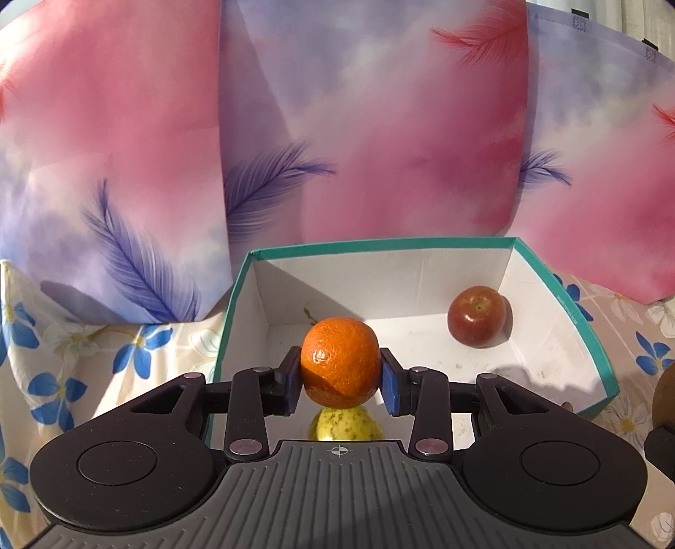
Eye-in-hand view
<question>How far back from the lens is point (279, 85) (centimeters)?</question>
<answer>28.5 cm</answer>
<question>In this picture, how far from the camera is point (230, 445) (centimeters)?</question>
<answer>6.1 cm</answer>
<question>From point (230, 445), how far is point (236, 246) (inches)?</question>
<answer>13.3 in</answer>
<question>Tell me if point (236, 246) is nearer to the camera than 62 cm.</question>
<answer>yes</answer>
